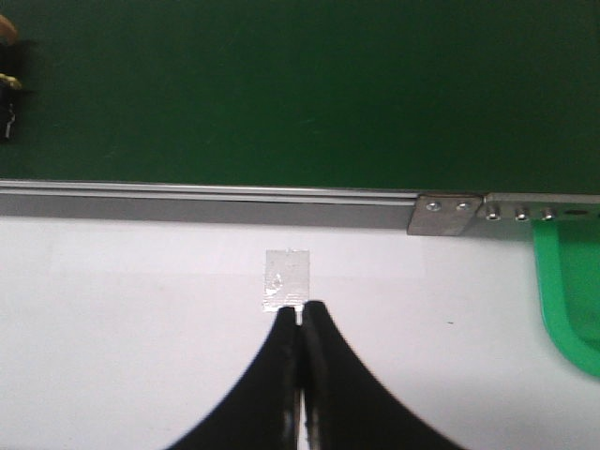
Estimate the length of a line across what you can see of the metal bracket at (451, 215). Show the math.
Actual size: about 3.4 cm
Edge pixels: (412, 215), (474, 215)
Size in the image = 474 - 412 = 62 px
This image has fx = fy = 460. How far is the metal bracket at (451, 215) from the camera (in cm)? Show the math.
Depth = focal length * actual size / size in the image = 460 * 3.4 / 62 = 25.2 cm
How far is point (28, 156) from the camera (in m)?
0.278
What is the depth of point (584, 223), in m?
0.299
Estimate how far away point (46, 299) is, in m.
0.320
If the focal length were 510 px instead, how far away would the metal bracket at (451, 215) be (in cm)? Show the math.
Depth = focal length * actual size / size in the image = 510 * 3.4 / 62 = 28.0 cm
